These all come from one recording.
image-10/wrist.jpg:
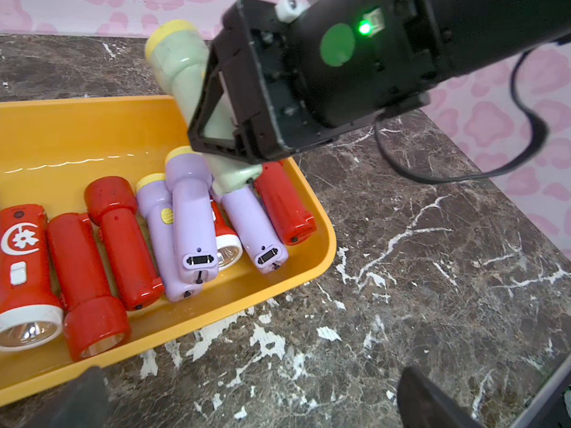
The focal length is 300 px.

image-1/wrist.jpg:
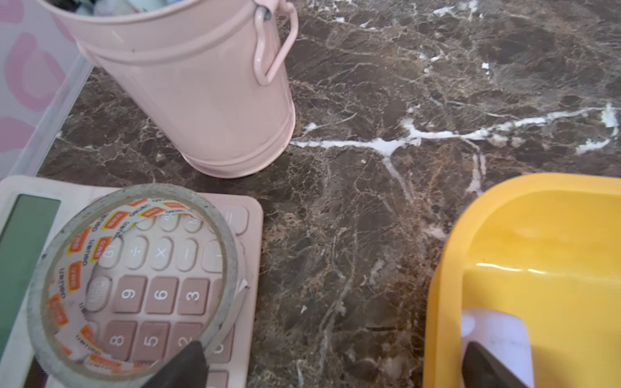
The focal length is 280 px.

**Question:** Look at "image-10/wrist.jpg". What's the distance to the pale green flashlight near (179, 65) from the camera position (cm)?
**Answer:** 19.5 cm

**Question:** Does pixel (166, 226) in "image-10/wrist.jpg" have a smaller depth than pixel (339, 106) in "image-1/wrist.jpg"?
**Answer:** no

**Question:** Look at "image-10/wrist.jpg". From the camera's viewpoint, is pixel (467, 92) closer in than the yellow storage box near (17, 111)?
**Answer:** no

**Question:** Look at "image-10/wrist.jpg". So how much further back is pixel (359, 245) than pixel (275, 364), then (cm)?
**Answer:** 12.8 cm

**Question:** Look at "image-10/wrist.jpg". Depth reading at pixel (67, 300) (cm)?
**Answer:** 22.2 cm

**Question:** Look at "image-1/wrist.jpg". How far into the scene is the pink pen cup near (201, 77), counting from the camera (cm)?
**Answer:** 13.0 cm

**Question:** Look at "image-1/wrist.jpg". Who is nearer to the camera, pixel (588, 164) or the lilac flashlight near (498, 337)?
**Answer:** the lilac flashlight near (498, 337)

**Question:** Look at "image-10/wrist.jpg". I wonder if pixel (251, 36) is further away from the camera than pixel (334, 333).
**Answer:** no

